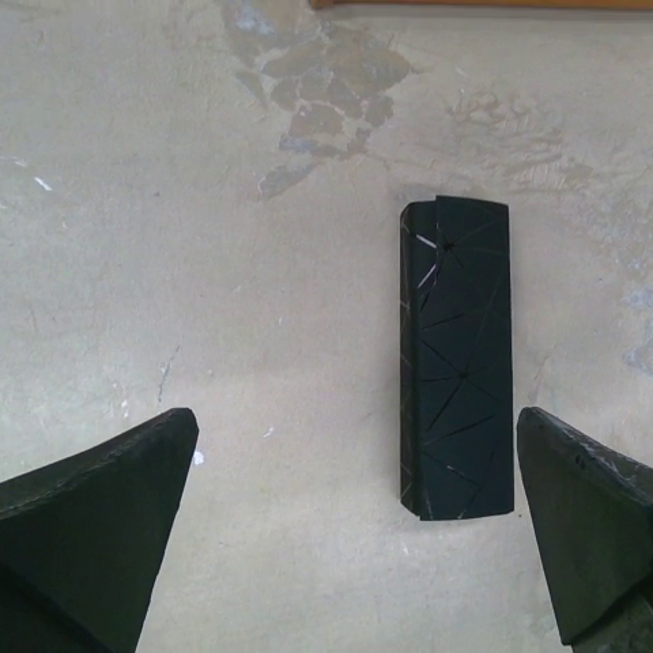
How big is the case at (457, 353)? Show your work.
True size ≈ 15.9 cm
Opposite edges: (457, 197), (457, 518)
Size in the image = 518 - 197 = 321 px
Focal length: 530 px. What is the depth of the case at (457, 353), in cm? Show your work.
Distance = focal length · true size / size in the image = 530 · 15.9 / 321 = 26.3 cm
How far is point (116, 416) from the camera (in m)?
0.262
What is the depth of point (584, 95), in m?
0.328
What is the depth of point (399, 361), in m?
0.294
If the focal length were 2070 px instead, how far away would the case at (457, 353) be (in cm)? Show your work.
Distance = focal length · true size / size in the image = 2070 · 15.9 / 321 = 102.5 cm
